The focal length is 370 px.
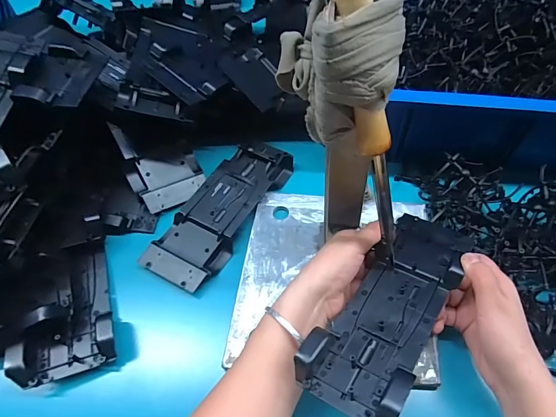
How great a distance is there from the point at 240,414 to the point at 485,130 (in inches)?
14.98

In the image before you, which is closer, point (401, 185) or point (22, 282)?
point (22, 282)

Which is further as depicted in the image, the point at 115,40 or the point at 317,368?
the point at 115,40

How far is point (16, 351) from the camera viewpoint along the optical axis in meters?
0.337

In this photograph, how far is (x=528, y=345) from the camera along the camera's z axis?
24.5 cm

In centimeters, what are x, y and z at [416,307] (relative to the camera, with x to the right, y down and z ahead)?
(11.3, 8.0, 28.4)

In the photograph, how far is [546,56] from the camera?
419 millimetres

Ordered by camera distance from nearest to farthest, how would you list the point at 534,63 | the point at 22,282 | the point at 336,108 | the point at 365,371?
the point at 336,108 → the point at 365,371 → the point at 22,282 → the point at 534,63

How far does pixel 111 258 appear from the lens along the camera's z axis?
0.415 m

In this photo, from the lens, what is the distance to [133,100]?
1.294ft

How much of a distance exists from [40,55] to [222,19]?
32.6 centimetres

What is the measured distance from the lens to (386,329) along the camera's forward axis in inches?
10.84

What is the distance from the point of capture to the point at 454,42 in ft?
1.412

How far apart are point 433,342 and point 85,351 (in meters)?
0.313

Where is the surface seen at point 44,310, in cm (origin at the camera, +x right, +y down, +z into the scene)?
(-19.4, 8.8, 34.6)

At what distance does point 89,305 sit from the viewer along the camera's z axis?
38.0 centimetres

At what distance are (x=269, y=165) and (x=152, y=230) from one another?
147 mm

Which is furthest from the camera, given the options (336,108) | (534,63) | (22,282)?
(534,63)

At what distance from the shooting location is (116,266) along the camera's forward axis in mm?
412

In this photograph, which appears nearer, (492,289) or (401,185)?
(492,289)

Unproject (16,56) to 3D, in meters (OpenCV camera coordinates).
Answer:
(-0.243, -0.144, 0.401)

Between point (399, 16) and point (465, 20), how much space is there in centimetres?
29.5

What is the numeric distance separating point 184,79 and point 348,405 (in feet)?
1.147
